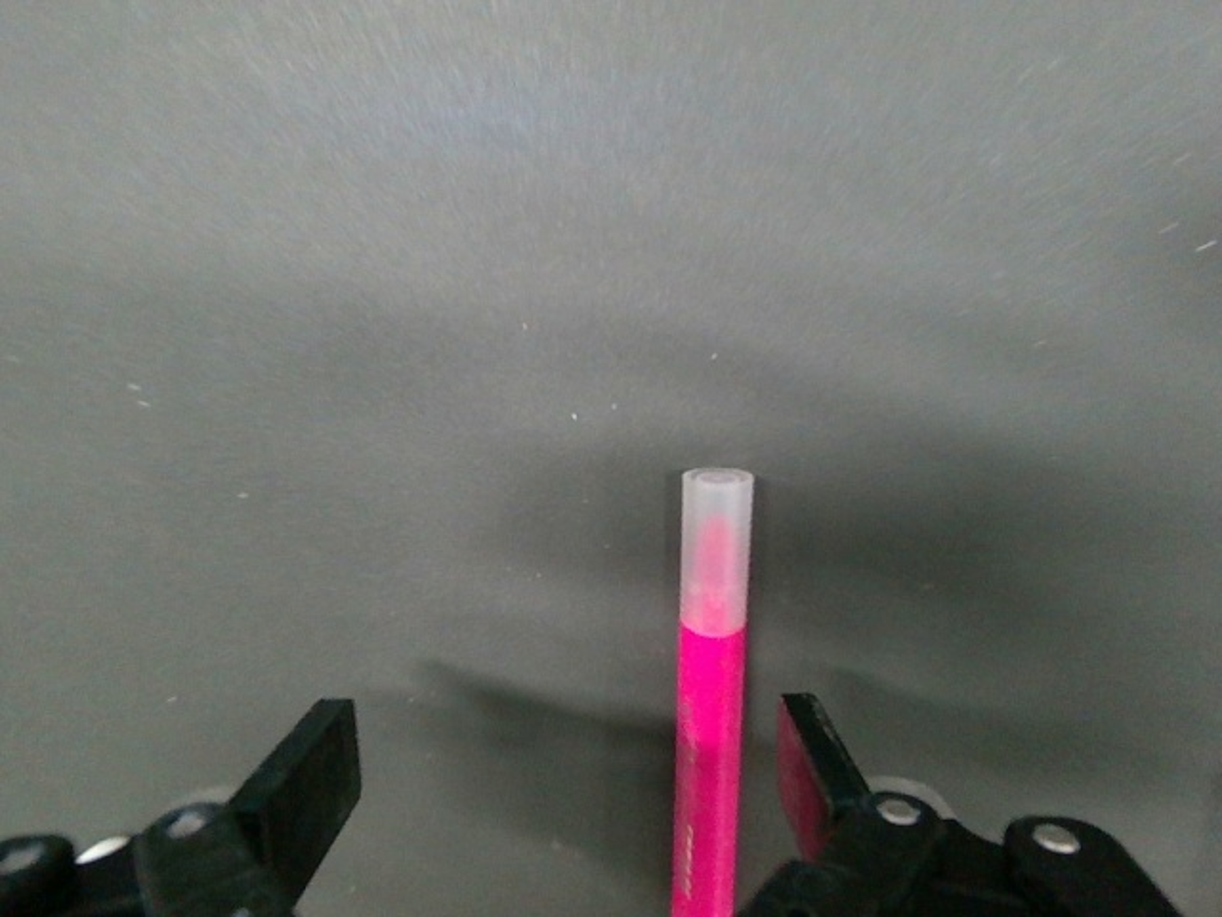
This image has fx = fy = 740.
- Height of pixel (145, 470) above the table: 0 inches
